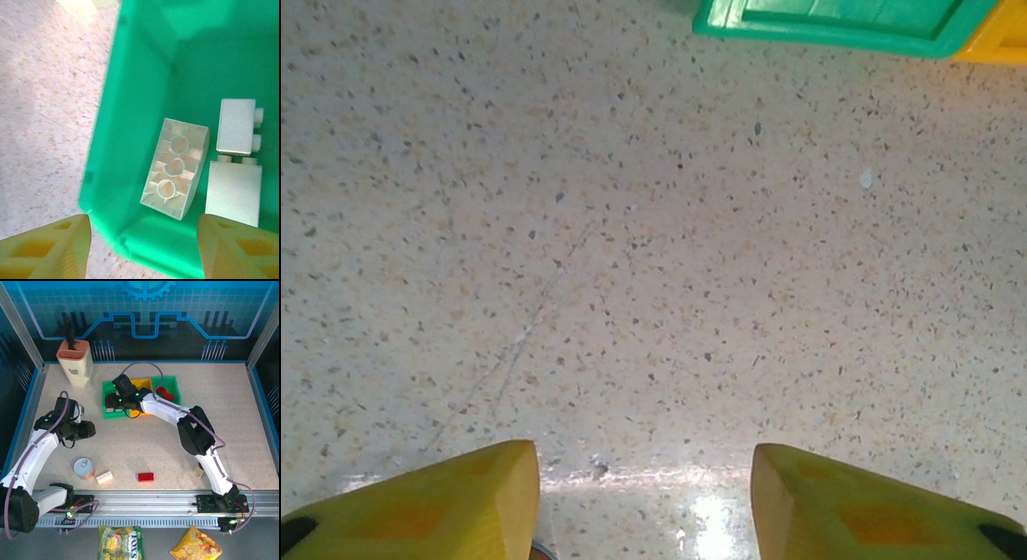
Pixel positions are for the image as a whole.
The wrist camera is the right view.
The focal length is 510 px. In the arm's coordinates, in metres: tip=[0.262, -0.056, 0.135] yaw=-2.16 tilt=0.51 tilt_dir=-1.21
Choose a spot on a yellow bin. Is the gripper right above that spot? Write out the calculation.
Yellow bin: pixel (1021, 35)
Spot straight below the gripper: (551, 345)
Error right in the image ≈ 0.198 m
Error up in the image ≈ 0.134 m
Image right, in the arm's axes = (cos(yaw), sin(yaw)) = (cos(-2.16), sin(-2.16)) = (-0.556, -0.831)
Image up, in the arm's axes = (-sin(yaw), cos(yaw)) = (0.831, -0.556)
Move = error right * image right + error up * image up = 0.198 * (-0.556, -0.831) + 0.134 * (0.831, -0.556) = (0.001, -0.239) m
Target = tip + move = (0.262, -0.056) + (0.001, -0.239) = (0.263, -0.295) m
Distance to move = sqrt(0.001^2 + (-0.239)^2) = 0.239 m
Lined up (within 0.02 m)? 0.239 >= 0.02, so no
